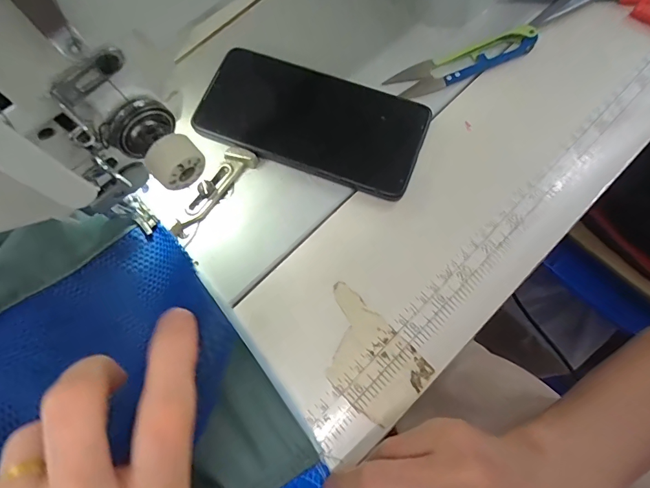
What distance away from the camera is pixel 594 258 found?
1.629ft

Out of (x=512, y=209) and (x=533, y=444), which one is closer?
(x=533, y=444)

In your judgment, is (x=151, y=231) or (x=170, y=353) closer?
(x=170, y=353)

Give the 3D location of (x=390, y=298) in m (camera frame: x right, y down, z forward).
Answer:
(0.044, 0.036, 0.257)

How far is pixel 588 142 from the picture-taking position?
0.28m

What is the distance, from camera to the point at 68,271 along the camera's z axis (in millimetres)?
256

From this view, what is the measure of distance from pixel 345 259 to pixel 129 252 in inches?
5.70

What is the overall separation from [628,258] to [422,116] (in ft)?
1.26

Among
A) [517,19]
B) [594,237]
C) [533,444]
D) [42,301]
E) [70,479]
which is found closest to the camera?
[70,479]

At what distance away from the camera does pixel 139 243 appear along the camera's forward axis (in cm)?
26.3

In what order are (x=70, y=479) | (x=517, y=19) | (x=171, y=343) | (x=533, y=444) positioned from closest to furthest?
(x=70, y=479)
(x=171, y=343)
(x=533, y=444)
(x=517, y=19)

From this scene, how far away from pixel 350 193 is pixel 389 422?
151 millimetres

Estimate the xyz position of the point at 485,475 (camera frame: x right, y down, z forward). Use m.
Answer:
(0.070, 0.101, 0.169)

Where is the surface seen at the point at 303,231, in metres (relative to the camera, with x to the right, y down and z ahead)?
(-0.015, -0.009, 0.273)

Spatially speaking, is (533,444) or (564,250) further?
(564,250)

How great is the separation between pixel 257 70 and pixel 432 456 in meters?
0.28

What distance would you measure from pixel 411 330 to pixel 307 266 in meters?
0.08

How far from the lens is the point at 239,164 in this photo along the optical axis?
0.28 m

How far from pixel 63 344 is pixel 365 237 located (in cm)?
19.5

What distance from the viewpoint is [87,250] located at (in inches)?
10.27

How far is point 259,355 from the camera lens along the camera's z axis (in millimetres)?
245

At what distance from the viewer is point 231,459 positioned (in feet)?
0.73

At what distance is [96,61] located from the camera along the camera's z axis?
0.430ft
